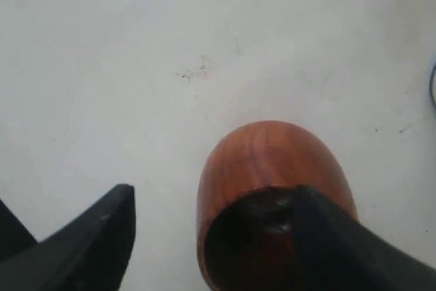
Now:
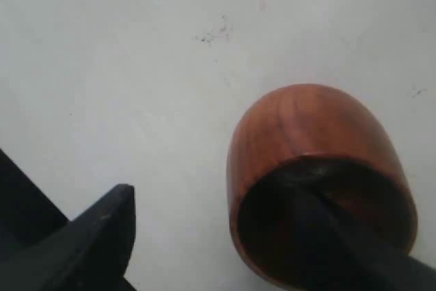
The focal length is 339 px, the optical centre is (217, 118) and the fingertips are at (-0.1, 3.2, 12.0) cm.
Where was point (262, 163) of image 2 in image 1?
[233, 190]
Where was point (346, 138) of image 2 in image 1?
[309, 172]
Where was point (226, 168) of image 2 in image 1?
[198, 192]
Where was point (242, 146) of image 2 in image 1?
[216, 172]
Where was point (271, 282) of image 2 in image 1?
out of view
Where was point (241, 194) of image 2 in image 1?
[211, 216]
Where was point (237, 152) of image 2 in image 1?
[210, 177]
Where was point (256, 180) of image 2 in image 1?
[227, 205]
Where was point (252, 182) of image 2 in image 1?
[223, 206]
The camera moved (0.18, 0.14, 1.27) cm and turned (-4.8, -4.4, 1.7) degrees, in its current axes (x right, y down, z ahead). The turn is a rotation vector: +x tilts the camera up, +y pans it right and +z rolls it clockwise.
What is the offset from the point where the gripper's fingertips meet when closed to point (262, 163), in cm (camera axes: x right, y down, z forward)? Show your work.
Match in image 1: (233, 190)
Lens distortion: small
Corrected for the turn = (233, 190) rotated by (4.8, 4.4, -1.7) degrees = (261, 160)
Shift in y = 160 - 163 = -3 px, too small to triangulate
Depth: about 11.7 cm
Right of the camera = (x - centre x) * depth / focal length = (262 - 217) * 11.7 / 339 = 1.6 cm
Down from the camera = (y - centre y) * depth / focal length = (163 - 118) * 11.7 / 339 = 1.6 cm
Offset = (right, down, depth) - fingertips = (1.6, 1.6, 11.7) - (-0.1, 3.2, 12.0) = (1.7, -1.6, -0.3) cm
Between the fingers? maybe
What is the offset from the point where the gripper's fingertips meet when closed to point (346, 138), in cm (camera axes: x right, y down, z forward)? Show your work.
Match in image 1: (309, 172)
Lens distortion: small
Corrected for the turn = (309, 172) rotated by (4.8, 4.4, -1.7) degrees = (338, 141)
Shift in x = 338 - 346 = -8 px, too small to triangulate
Depth: about 11.9 cm
Right of the camera = (x - centre x) * depth / focal length = (346 - 217) * 11.9 / 339 = 4.5 cm
Down from the camera = (y - centre y) * depth / focal length = (138 - 118) * 11.9 / 339 = 0.7 cm
Offset = (right, down, depth) - fingertips = (4.5, 0.7, 11.9) - (-0.1, 3.2, 12.0) = (4.6, -2.5, -0.1) cm
Between the fingers? no
